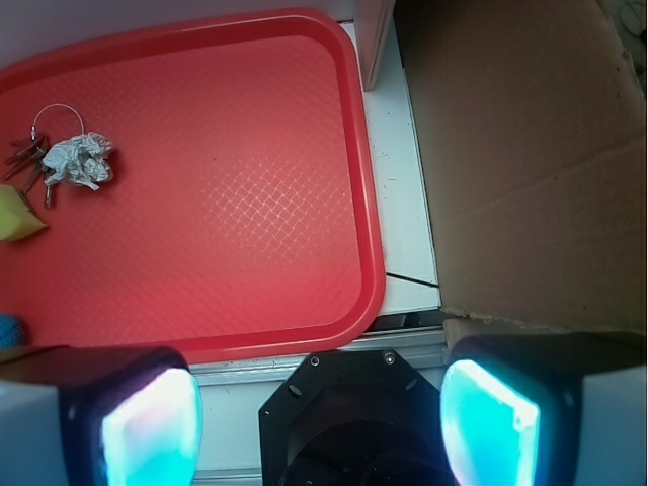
Query: the depth at the point at (405,181)? Give it in cm. Leave out the unit.
Result: 30
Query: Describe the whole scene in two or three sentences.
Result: The camera looks down on a textured tray with a raised rim, which holds a bunch of keys with a crumpled silvery object, a yellow item and part of something blue. Brown cardboard stands to the right, beside a white surface. At the bottom are black gripper parts, with two bright, glowing pads facing each other.
Query: How far into the scene is pixel (332,276), counting from the camera? Give it in cm. Leave out the unit.
Result: 29
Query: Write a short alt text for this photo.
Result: A gripper's view of a red tray with a few small items at its left side, next to brown cardboard.
Query: Give the depth of pixel (302,84) relative to the camera. Give it in cm. Leave out the unit.
Result: 30
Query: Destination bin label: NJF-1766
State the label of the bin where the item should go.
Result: NJF-1766
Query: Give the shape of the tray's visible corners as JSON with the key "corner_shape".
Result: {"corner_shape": "rounded"}
Query: What's the distance to pixel (327,148) from the camera position? Give it in cm. Leave out the unit.
Result: 30
